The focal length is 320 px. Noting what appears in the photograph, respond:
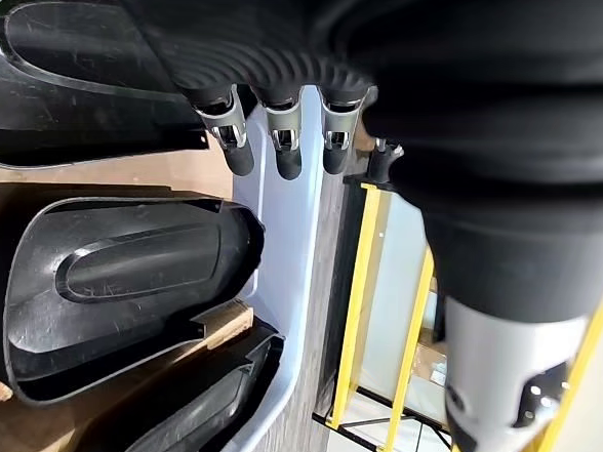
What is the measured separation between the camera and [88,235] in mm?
265

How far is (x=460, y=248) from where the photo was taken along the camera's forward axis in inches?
2.32

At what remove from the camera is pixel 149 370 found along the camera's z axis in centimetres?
30.6

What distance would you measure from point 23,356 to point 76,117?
177 millimetres

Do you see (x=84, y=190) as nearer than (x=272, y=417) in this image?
Yes

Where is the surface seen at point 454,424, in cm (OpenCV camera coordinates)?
(3.6, 4.6, 7.3)

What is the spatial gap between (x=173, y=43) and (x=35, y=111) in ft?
0.68

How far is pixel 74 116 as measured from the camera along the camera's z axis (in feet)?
0.79

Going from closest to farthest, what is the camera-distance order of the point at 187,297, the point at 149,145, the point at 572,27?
1. the point at 572,27
2. the point at 149,145
3. the point at 187,297

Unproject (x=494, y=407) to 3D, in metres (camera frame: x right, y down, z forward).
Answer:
(0.039, 0.037, 0.064)

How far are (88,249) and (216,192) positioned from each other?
172 millimetres

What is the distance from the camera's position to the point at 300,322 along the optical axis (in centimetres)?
50.5

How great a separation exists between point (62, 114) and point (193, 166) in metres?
0.14

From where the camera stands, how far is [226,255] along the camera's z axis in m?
0.43

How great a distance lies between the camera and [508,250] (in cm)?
5.3

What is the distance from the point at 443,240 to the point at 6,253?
24.0 cm

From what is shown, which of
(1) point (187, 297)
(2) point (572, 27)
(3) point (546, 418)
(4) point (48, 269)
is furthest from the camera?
(1) point (187, 297)

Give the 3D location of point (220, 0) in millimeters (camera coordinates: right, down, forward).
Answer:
(-16, -44, 66)

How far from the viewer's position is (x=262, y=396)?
1.576 ft

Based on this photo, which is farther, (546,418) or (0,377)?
(0,377)

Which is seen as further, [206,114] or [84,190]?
[84,190]

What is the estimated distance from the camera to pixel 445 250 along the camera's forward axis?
0.06 meters

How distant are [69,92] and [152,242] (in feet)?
0.47
